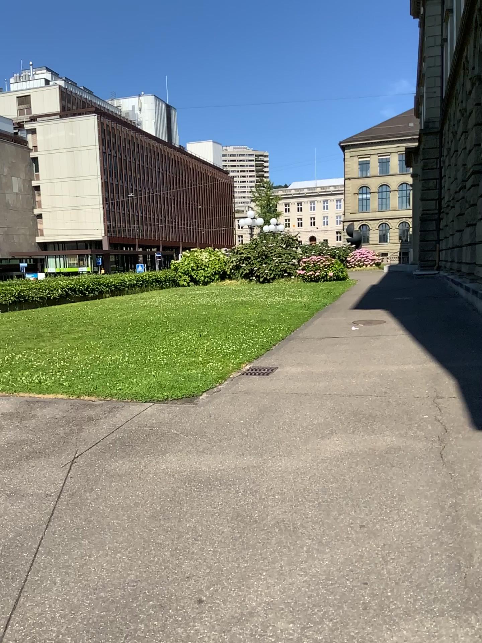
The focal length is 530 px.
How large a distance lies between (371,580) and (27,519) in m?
1.96

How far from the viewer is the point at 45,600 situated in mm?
2332

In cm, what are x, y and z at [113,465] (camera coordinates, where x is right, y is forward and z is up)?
(-92, 387, -109)

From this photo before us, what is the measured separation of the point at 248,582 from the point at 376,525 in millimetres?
846

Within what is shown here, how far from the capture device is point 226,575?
2.44 m

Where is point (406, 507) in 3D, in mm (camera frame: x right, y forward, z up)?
(943, 3016, -1090)

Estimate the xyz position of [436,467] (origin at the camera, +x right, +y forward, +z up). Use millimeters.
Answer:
(1304, 3533, -1011)

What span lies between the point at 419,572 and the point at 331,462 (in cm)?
138

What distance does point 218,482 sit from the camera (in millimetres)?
3471

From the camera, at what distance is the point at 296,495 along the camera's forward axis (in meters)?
3.26

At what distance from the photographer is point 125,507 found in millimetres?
3186

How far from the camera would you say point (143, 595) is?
2324 mm

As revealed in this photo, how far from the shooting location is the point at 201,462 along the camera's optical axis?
388 cm

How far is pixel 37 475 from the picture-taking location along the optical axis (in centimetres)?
363

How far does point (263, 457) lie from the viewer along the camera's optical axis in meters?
3.92
